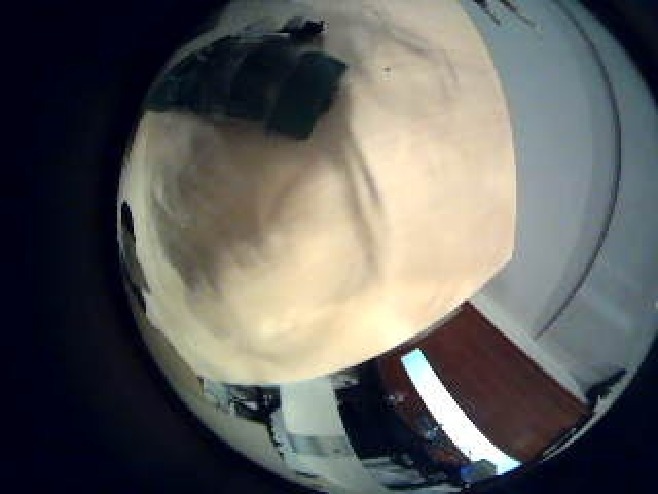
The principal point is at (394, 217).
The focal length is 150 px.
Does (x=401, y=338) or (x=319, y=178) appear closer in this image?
(x=319, y=178)

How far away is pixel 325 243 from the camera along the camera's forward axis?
75 mm

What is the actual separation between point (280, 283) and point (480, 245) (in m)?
0.155

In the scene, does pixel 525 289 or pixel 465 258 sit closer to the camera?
pixel 465 258

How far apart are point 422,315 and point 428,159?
0.444 feet

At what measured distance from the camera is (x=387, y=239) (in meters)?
0.089

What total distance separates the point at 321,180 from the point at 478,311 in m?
1.540

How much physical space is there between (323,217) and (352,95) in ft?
0.194

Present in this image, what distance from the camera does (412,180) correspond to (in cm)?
8.3

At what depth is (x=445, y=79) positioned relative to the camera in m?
0.070

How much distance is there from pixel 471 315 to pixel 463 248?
142.9 cm

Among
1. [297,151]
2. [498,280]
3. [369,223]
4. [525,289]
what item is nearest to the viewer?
[297,151]

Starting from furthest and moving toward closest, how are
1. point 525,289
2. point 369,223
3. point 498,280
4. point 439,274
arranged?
point 498,280 > point 525,289 > point 439,274 > point 369,223

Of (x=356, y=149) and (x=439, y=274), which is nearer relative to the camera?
(x=356, y=149)

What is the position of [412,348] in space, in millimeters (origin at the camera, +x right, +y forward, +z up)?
(148, 1072, -1134)

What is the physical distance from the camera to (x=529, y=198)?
50.1 cm

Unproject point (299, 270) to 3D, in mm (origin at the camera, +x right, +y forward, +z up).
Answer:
(-52, 73, -29)

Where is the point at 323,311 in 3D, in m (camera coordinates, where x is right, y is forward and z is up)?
(-0.047, 0.087, -0.062)

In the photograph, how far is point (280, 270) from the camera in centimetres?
6.8

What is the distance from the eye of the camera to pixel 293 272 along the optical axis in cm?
7.2

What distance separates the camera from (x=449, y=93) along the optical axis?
0.074 meters

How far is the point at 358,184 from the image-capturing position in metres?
0.073

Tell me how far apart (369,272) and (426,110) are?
100 mm
